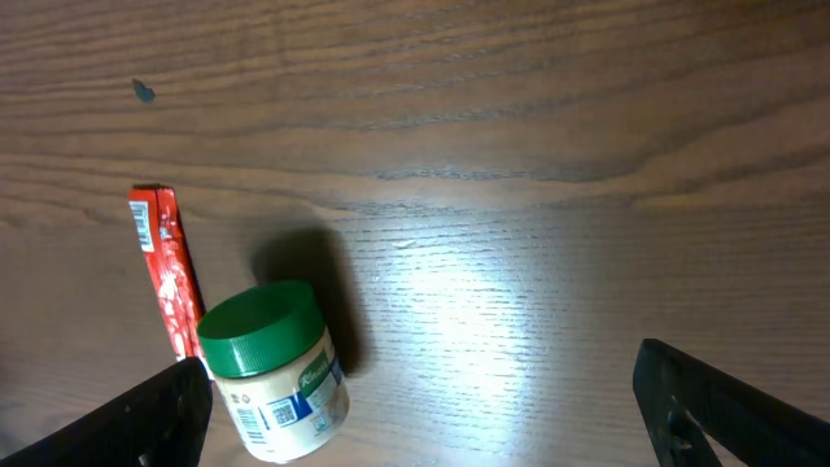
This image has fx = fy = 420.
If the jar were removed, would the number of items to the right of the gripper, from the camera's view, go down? no
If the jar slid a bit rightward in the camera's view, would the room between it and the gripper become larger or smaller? smaller
